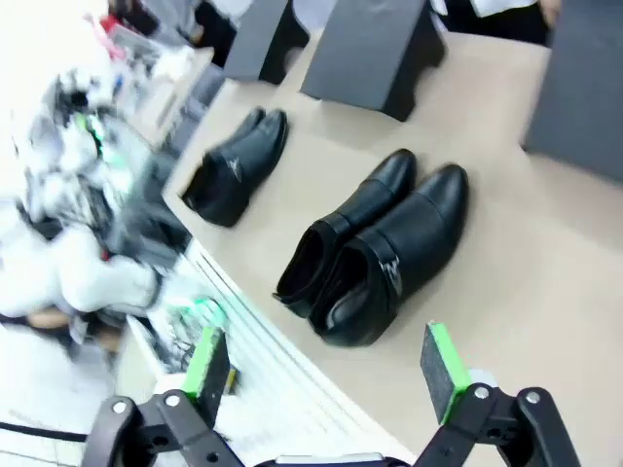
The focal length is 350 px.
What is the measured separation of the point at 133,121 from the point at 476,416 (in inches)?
106.93

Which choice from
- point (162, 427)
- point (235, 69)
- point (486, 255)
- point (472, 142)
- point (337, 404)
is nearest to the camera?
point (162, 427)

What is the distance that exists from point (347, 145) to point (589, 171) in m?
0.402

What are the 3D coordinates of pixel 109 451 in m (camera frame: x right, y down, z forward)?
(-0.057, 0.059, 0.074)

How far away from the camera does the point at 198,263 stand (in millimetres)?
1050

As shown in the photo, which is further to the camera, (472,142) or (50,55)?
(50,55)

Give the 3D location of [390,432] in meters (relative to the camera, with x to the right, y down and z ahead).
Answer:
(0.099, 0.242, 0.391)

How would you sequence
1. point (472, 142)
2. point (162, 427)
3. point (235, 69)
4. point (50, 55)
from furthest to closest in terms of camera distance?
point (50, 55)
point (235, 69)
point (472, 142)
point (162, 427)

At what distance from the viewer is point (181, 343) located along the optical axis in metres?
0.916

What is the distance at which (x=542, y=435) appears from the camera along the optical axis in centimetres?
7.2

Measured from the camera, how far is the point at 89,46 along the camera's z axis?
3.465 m

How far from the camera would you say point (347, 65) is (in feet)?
1.768

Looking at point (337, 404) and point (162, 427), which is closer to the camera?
point (162, 427)

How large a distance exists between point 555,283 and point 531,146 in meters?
0.152

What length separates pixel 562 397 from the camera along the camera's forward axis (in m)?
0.278

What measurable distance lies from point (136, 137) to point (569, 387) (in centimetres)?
249.2

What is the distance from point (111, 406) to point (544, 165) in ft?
1.536

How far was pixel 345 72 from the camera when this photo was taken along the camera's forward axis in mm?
542

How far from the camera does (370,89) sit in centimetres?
50.0

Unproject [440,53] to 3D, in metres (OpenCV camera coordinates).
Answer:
(0.214, -0.312, 0.503)

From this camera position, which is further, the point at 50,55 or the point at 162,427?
the point at 50,55

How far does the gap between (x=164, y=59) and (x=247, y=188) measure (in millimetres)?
2318

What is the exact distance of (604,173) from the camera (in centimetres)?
25.6
